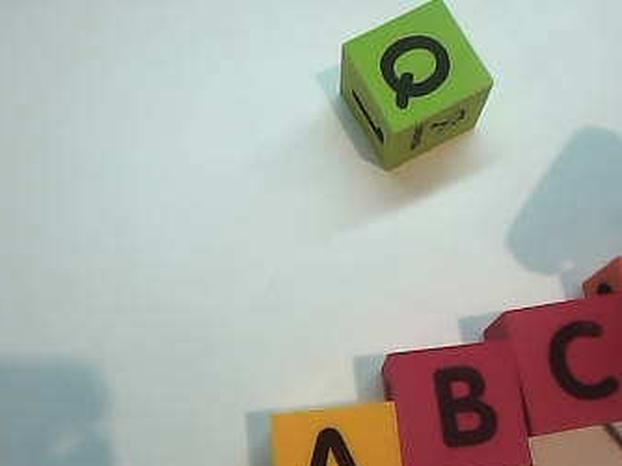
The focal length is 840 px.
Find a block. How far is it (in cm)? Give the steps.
Location: (414, 77)
Endpoints: (385, 24), (444, 141)
Span in pixels = sqrt((444 - 385)^2 + (141 - 24)^2) = 131 px
Physical span ≈ 6.3 cm
Distance from the camera = focal length * physical span / span in pixels = 840 * 6.3 / 131 = 40.4 cm
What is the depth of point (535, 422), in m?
0.34
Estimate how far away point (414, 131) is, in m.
0.38
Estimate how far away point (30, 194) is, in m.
0.42
